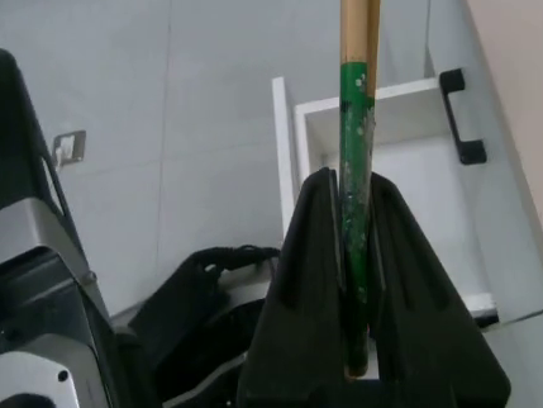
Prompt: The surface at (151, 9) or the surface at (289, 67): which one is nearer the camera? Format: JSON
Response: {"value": "surface at (289, 67)"}

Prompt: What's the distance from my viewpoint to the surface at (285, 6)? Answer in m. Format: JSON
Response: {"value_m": 1.37}

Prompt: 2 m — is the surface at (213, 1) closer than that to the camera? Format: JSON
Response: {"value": true}

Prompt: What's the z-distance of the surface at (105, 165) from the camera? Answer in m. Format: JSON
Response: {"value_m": 1.42}

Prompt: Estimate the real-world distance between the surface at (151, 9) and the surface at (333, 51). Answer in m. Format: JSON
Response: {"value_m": 0.78}

